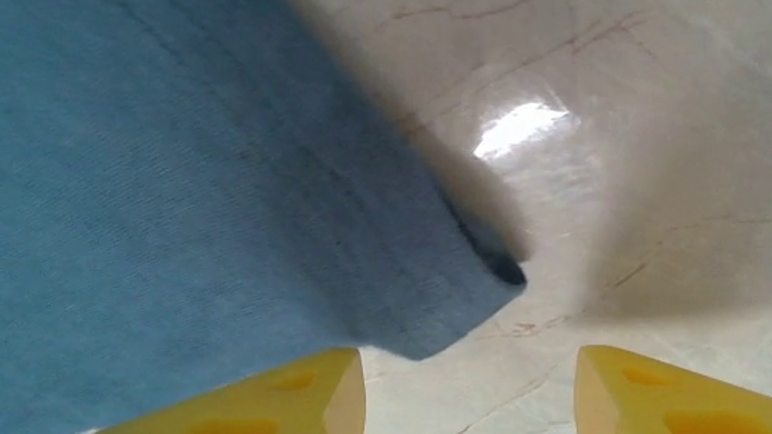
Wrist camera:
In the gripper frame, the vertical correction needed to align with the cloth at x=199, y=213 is 2.2 cm up.
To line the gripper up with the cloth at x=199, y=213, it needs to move 4.2 cm left.
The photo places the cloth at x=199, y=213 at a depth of 9.3 cm.
